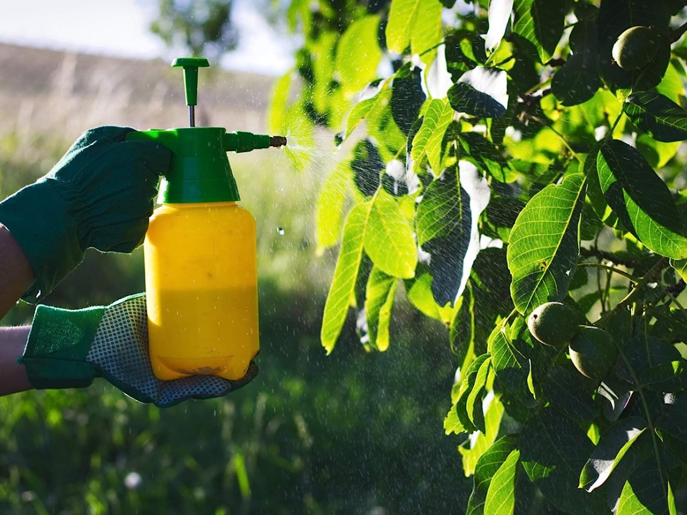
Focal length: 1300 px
measured depth of the plastic sprayer at (202, 252):
4 feet
distance from the glove cuff at (60, 347) to the green walnut on branch at (555, 323):
2 feet
the green walnut on branch at (555, 323) depth:
3 feet
range to the green gardening glove at (110, 353):
4 feet
camera proximity the glove cuff at (60, 347) vs pixel (532, 16):
Pixel (532, 16)
camera range to pixel (63, 256):
4 feet
